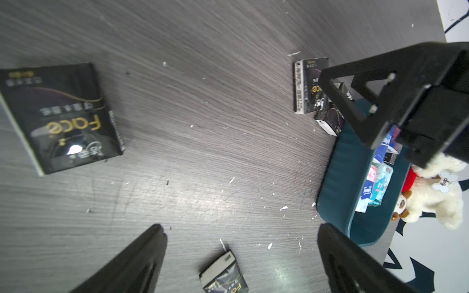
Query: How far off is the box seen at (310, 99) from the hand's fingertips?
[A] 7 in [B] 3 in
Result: A
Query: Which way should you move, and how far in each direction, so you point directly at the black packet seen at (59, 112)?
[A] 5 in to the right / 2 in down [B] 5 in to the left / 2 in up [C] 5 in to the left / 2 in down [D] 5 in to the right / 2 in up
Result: B
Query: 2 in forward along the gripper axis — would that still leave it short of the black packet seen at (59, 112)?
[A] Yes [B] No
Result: B
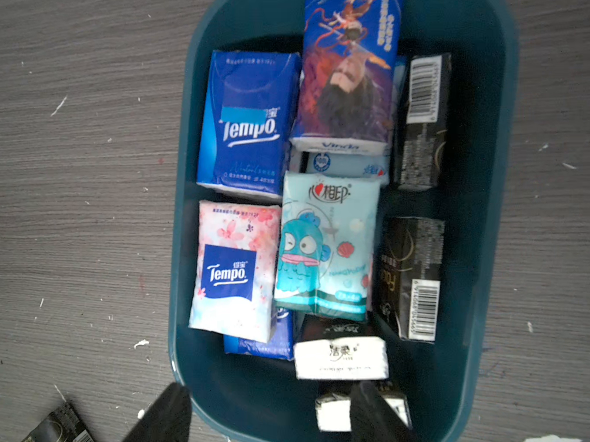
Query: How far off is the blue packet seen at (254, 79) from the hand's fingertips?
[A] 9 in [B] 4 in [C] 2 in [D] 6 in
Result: D
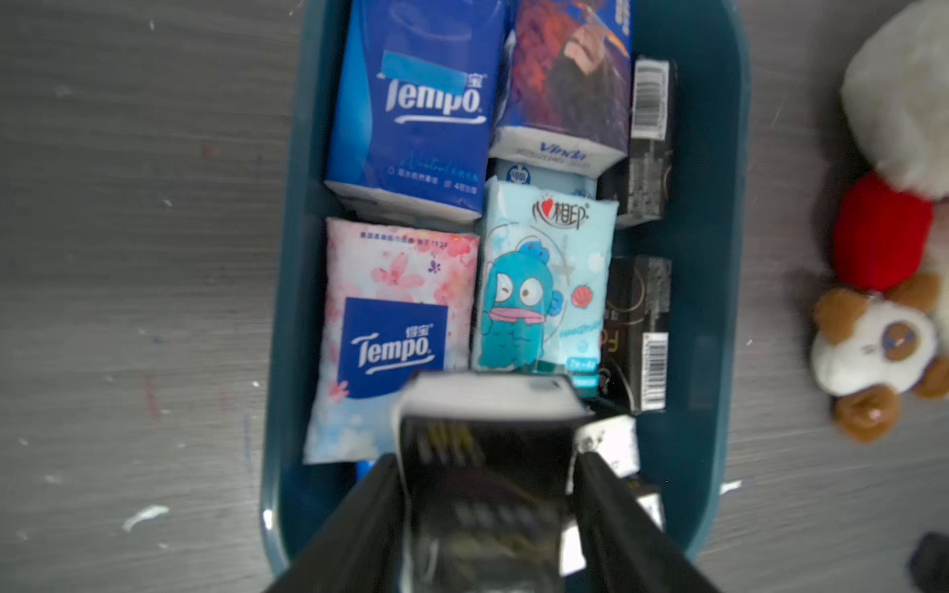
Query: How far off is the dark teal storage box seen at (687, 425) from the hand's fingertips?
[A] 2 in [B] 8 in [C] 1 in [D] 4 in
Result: D
